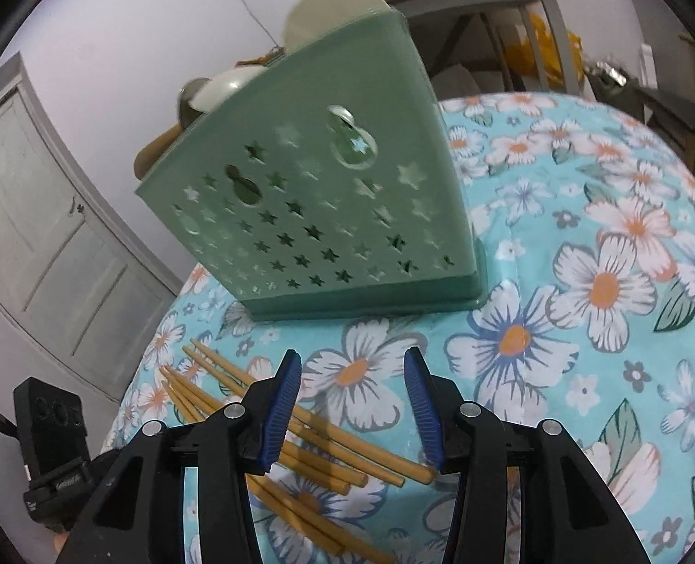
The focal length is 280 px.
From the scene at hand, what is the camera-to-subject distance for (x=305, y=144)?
100 mm

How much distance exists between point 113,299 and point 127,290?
110mm

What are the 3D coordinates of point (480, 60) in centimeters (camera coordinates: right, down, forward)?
(63.6, -108.3, 93.4)

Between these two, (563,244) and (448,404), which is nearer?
(448,404)

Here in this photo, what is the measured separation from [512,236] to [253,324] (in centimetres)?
20.3

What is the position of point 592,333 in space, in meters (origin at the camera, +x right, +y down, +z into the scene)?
(0.114, 0.024, 0.093)

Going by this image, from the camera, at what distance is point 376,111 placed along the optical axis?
8.3 centimetres

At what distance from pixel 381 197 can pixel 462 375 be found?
0.088 meters

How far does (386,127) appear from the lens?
0.087 m

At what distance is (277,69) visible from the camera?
0.076 meters

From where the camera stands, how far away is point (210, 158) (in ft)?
0.371

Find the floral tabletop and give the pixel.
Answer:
[598,335]

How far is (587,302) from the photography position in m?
0.102

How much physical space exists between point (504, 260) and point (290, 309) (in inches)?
5.83

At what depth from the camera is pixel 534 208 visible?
6.11 inches

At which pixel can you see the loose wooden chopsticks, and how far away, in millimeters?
[300,450], 126 millimeters

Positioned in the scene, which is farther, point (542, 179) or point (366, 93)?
point (542, 179)

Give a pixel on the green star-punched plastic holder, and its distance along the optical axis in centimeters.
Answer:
[318,212], 12.6 centimeters

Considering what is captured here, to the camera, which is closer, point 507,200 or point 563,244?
point 563,244

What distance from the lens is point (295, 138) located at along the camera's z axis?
3.87 inches
